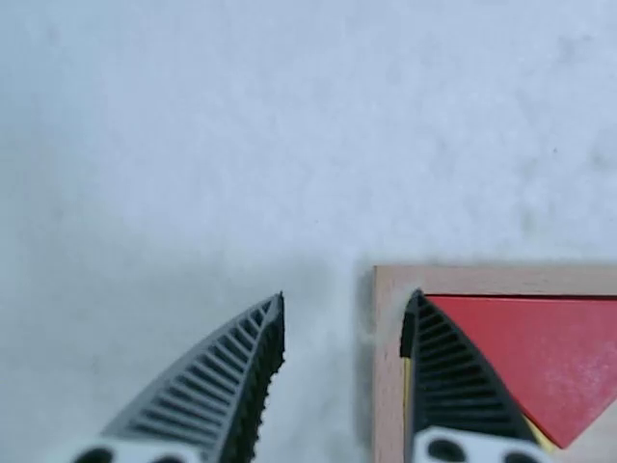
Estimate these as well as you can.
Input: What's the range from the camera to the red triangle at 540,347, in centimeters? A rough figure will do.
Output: About 14 centimeters
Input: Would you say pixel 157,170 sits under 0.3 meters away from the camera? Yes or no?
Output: Yes
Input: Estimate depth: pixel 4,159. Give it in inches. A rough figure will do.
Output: About 6 inches
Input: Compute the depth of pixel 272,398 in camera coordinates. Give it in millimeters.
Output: About 152 millimeters
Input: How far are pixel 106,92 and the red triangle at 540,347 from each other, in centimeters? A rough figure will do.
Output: About 18 centimeters
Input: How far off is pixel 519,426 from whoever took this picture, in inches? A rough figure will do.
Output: About 3 inches
